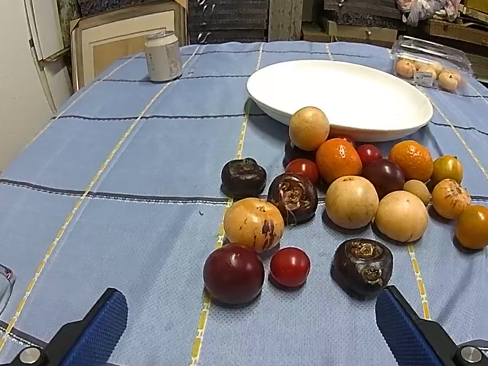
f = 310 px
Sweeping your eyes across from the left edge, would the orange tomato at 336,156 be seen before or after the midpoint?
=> after
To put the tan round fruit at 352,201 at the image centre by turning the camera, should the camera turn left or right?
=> right
